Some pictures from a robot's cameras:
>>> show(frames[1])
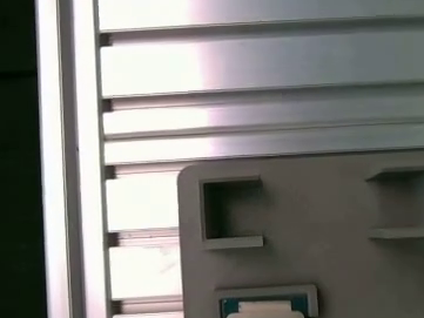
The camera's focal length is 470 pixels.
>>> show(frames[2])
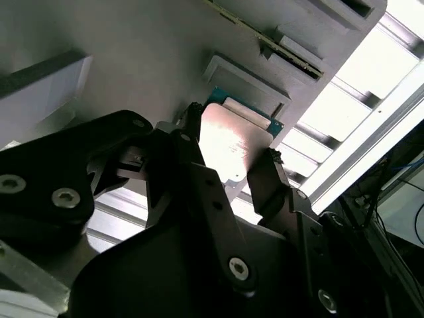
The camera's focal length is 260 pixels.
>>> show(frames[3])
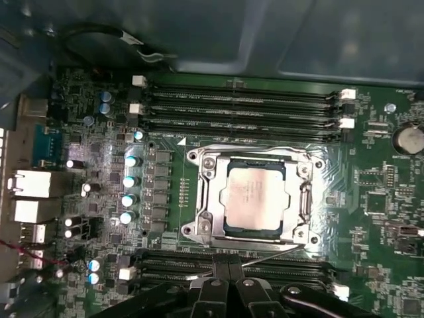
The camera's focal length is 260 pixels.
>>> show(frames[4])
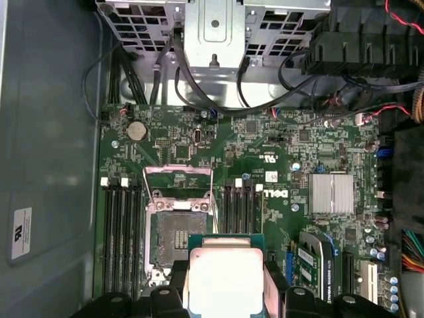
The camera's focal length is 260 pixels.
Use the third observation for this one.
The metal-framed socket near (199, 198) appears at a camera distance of 19.2 cm.
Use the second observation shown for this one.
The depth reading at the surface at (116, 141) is 9.3 cm.
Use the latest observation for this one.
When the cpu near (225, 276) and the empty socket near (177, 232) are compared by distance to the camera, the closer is the cpu.
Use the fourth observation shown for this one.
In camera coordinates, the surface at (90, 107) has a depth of 26.0 cm.
